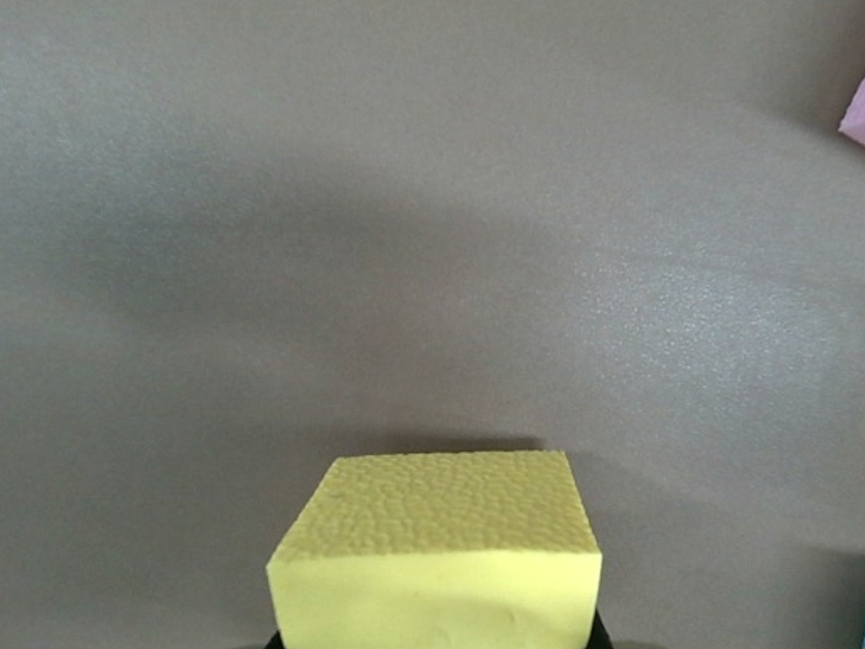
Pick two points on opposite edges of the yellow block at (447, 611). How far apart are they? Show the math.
Actual size ≈ 5.8 cm
Edges: (275, 611), (594, 611)
Size in pixels = 594 − 275 = 319 px
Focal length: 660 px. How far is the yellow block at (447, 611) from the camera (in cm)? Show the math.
Distance from the camera = focal length × actual size ÷ size in pixels = 660 × 5.8 ÷ 319 = 12.0 cm
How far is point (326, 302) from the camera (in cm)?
17.7
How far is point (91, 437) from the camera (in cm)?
18.1
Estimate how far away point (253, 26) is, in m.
0.17
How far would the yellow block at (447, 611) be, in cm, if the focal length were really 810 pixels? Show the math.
Distance from the camera = focal length × actual size ÷ size in pixels = 810 × 5.8 ÷ 319 = 14.7 cm
